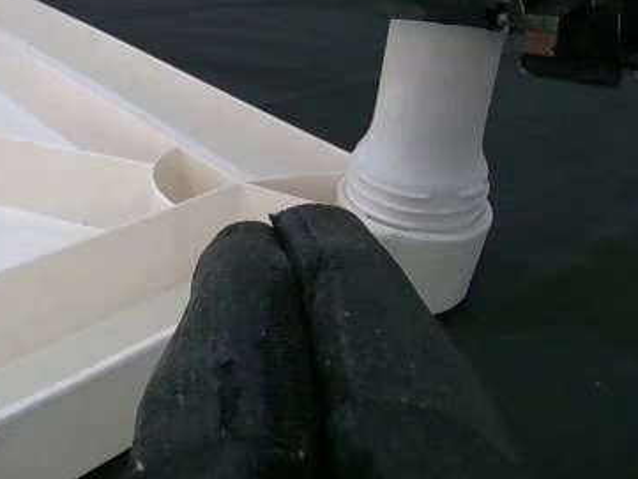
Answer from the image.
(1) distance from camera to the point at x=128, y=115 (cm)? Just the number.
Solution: 29.7
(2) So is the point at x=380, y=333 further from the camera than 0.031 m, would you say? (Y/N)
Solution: Y.
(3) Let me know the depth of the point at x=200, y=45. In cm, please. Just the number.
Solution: 53.5
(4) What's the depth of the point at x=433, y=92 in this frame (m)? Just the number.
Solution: 0.226
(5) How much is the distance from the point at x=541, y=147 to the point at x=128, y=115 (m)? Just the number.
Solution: 0.249
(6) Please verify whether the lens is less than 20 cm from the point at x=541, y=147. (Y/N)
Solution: N.
